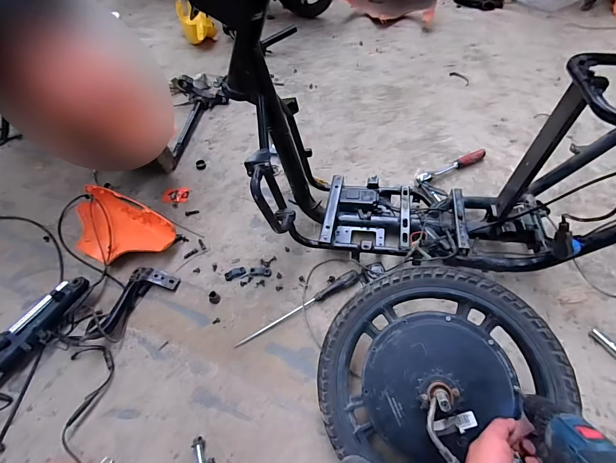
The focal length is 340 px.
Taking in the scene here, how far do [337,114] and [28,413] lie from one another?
1119 mm

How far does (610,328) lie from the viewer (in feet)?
2.27

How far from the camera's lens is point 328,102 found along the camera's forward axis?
123.5cm

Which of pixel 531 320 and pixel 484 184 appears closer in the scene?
pixel 531 320

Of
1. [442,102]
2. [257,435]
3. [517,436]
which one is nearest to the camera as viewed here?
[517,436]

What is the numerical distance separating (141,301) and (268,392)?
1.159ft

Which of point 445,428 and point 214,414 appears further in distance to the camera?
point 214,414

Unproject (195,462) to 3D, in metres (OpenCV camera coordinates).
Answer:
(-0.189, 0.388, 0.576)

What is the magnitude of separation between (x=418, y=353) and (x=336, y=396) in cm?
15.1

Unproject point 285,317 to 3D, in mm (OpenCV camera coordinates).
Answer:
(-49, 186, 744)

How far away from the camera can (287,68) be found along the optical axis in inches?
54.12

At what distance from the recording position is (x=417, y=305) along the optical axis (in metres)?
0.74

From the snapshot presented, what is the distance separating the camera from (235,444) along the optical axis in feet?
1.97

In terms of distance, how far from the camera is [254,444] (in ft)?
1.98

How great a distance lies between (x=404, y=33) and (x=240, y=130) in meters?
0.91

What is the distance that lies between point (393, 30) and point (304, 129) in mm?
771

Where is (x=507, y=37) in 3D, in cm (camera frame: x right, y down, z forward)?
(83.4, -81.0, 142.9)

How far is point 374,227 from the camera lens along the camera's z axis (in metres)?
0.85

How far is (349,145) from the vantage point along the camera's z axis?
1082mm

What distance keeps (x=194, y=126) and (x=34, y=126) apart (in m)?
0.51

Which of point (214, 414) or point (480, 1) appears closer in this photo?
point (214, 414)

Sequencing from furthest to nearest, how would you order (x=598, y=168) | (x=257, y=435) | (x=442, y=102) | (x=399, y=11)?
1. (x=399, y=11)
2. (x=442, y=102)
3. (x=598, y=168)
4. (x=257, y=435)

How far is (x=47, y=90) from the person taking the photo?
0.68 m
